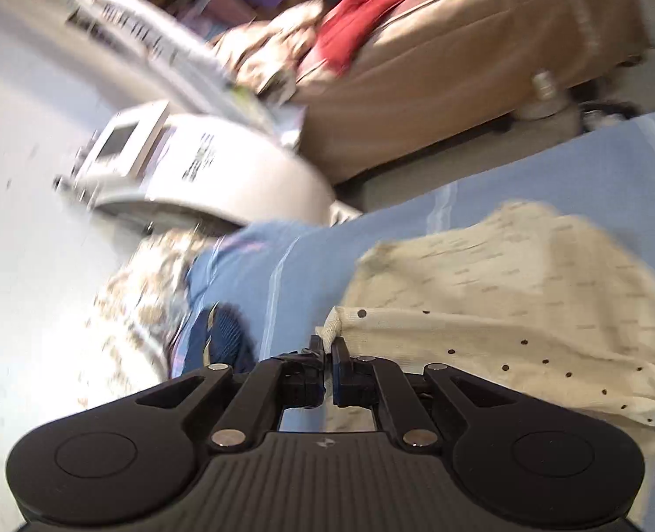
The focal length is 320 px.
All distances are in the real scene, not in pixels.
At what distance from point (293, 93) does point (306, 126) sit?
146 millimetres

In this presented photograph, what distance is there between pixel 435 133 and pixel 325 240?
2.758ft

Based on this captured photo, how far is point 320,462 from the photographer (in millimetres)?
49

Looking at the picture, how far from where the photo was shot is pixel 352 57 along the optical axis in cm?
78.8

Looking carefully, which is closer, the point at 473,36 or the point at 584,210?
the point at 584,210

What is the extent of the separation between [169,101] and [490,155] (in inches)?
38.56

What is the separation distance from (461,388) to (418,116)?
1057mm

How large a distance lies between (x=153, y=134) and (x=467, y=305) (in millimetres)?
877

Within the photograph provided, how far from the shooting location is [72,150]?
2.392ft

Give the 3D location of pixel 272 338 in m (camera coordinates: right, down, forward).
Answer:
(-0.069, 0.091, 0.394)

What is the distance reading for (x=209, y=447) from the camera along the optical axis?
2.00 inches

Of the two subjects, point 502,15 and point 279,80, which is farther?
point 279,80

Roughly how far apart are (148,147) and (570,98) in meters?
1.24

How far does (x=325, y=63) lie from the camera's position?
0.83 meters

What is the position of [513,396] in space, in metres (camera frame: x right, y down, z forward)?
(0.045, 0.032, 0.064)

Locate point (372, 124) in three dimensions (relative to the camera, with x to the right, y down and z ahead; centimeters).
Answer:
(15.3, -47.8, 101.6)

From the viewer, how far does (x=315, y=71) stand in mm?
858

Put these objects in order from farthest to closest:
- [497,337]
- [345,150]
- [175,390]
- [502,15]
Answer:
[345,150], [502,15], [497,337], [175,390]

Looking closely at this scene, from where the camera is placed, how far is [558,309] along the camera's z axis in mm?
161

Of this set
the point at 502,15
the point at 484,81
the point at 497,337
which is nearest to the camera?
the point at 497,337

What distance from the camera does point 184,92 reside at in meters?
0.74

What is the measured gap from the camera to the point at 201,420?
63mm

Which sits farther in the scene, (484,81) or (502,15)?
(484,81)
